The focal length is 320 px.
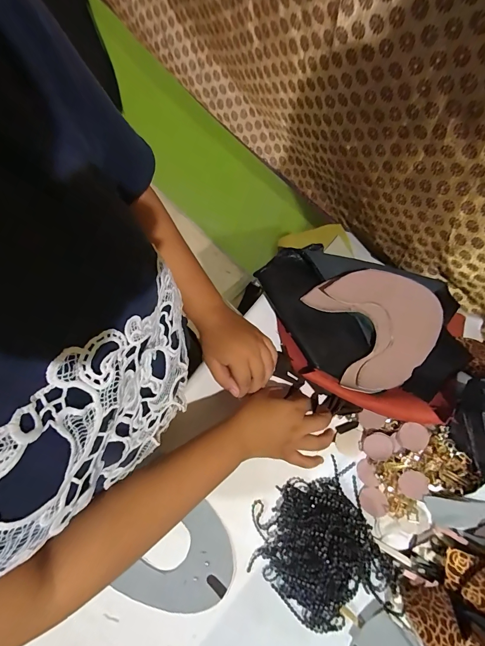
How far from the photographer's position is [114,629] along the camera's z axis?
386mm

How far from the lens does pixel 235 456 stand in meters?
0.353

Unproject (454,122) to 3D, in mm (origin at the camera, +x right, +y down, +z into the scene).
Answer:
(213, -203, 326)

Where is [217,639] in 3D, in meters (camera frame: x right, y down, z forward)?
(-0.032, 0.380, 0.391)

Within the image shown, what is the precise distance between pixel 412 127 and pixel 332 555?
497 millimetres

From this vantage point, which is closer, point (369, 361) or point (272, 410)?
point (272, 410)

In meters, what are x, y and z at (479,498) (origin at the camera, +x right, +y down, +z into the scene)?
(0.278, 0.207, 0.394)

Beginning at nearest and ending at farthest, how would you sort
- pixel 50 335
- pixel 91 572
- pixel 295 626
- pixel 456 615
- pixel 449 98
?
pixel 50 335 < pixel 91 572 < pixel 449 98 < pixel 456 615 < pixel 295 626

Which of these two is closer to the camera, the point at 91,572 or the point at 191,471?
the point at 91,572

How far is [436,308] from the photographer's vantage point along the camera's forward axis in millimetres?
464

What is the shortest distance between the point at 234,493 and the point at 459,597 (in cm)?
26.5

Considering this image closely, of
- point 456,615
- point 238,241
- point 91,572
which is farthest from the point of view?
point 238,241

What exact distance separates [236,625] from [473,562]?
11.21 inches

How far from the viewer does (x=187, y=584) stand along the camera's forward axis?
1.307 ft

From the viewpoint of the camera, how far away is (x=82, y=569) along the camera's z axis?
0.844 ft

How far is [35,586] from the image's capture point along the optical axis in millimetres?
231

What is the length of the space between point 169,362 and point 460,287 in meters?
0.453

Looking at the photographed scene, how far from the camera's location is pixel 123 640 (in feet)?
1.262

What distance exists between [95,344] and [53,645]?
0.441 meters

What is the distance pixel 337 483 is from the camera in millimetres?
432

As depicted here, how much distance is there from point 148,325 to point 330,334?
307mm

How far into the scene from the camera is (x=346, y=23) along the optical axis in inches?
12.59

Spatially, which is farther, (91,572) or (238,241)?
(238,241)
